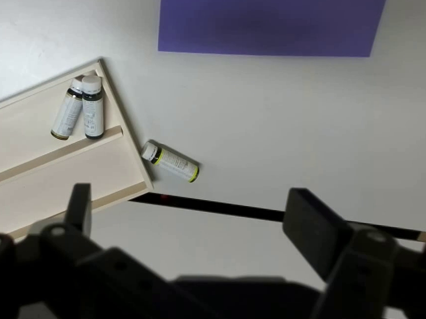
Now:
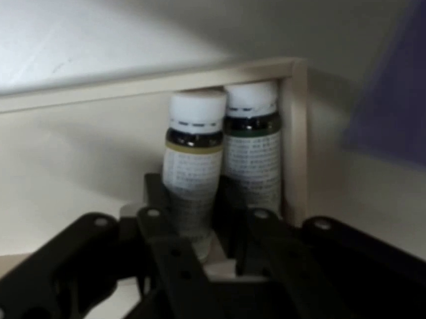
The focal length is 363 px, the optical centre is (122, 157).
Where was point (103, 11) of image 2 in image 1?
[49, 29]
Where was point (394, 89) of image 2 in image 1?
[168, 25]
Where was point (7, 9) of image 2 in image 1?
[15, 38]
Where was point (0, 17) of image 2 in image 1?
[13, 42]
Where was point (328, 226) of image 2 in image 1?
on the gripper
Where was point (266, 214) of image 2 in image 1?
on the gripper
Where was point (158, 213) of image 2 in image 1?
on the gripper
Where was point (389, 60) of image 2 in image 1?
[161, 15]
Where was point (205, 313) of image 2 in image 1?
on the gripper
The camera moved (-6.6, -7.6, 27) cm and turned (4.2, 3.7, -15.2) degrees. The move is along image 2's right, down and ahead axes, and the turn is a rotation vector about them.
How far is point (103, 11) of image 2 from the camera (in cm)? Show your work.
Match in image 1: (49, 29)
Lens distortion: small
Corrected for the turn = (49, 29) rotated by (-4.2, -3.7, 15.2) degrees = (59, 39)
Shift in x = 59 − 103 = -44 px
Pixels from centre = 59 − 122 = -63 px
Depth = (focal length × move right − pixels from centre × move ahead) / shift = (363 × (-6.6) − (-63) × 27) / (-44) = (-2395.8 − (-1701)) / (-44) = -694.8 / (-44) = 15.8 cm
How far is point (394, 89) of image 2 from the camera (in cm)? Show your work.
Match in image 1: (168, 25)
Lens distortion: small
Corrected for the turn = (168, 25) rotated by (-4.2, -3.7, 15.2) degrees = (172, 68)
Shift in x = 172 − 394 = -222 px
Pixels from centre = 172 − 122 = 50 px
Depth = (focal length × move right − pixels from centre × move ahead) / shift = (363 × (-6.6) − 50 × 27) / (-222) = (-2395.8 − 1350) / (-222) = -3745.8 / (-222) = 16.9 cm
